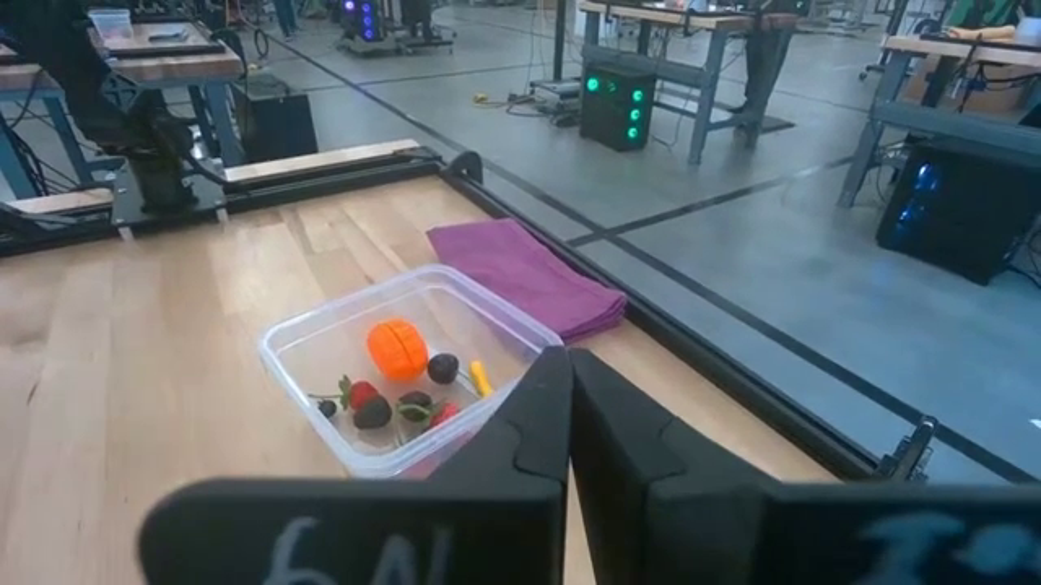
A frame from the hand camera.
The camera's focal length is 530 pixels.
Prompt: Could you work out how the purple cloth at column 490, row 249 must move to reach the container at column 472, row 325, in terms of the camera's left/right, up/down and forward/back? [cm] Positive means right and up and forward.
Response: (-0.8, -7.6, -14.8)

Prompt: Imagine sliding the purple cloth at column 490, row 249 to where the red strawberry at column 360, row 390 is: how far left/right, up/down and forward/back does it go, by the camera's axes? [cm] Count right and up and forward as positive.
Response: (-8.8, -12.2, -20.3)

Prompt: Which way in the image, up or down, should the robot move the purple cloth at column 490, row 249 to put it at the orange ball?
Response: down

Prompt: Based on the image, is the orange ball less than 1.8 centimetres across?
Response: No

